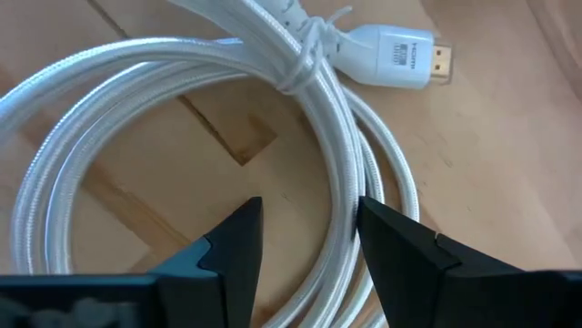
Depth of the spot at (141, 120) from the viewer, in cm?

about 9 centimeters

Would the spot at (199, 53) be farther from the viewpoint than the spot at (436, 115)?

no

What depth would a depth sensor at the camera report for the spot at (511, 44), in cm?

about 11 centimeters

